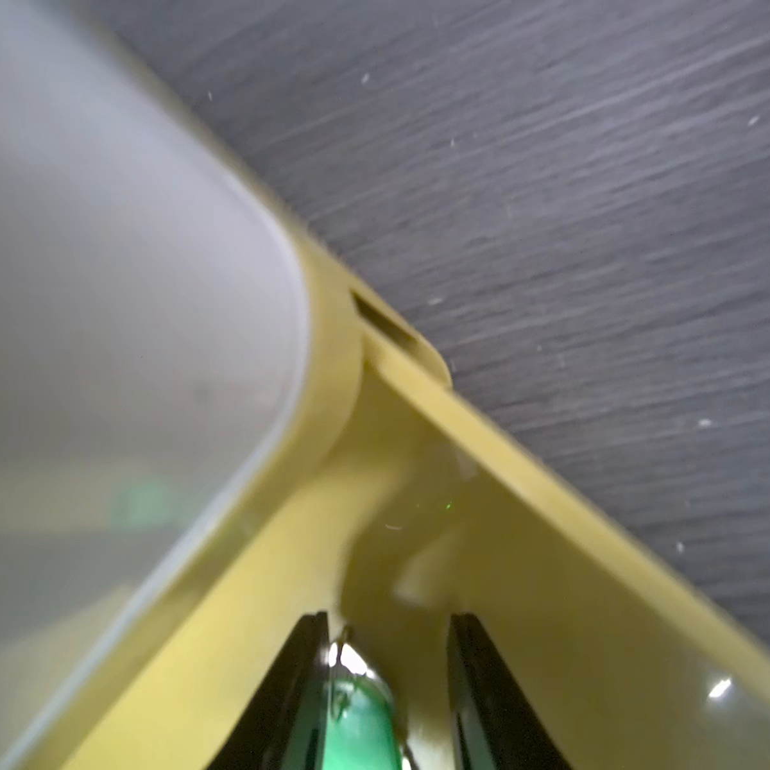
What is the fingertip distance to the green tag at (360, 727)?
Around 2.2 cm to the green tag at (360, 727).

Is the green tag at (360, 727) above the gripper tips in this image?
No.

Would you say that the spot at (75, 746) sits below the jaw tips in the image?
Yes.

